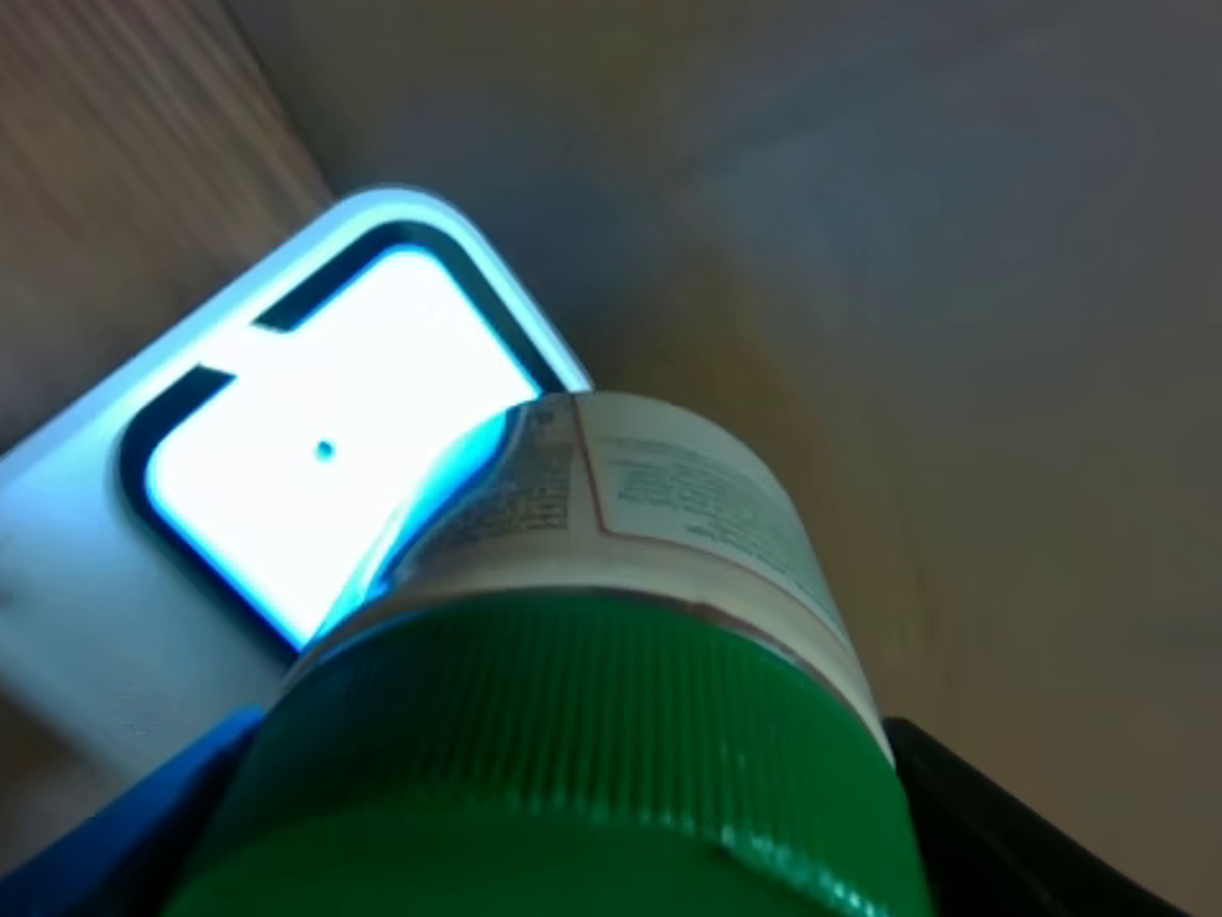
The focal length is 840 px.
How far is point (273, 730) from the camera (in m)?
0.07
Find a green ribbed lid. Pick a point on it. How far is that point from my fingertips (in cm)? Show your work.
Where the fingertips would meet: pixel (578, 759), depth: about 9.5 cm
Green ribbed lid: pixel (555, 753), depth: about 6.0 cm
Ahead = object depth - fingertip depth = 6.0 - 9.5 = -3.5 cm
Right of the fingertips: about -0.2 cm
Down from the fingertips: about -1.3 cm
Total distance = sqrt(ahead^2 + right^2 + down^2) = sqrt((-3.5)^2 + (-0.2)^2 + (-1.3)^2) = 3.7 cm
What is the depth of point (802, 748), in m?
0.07
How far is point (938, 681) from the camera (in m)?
0.23
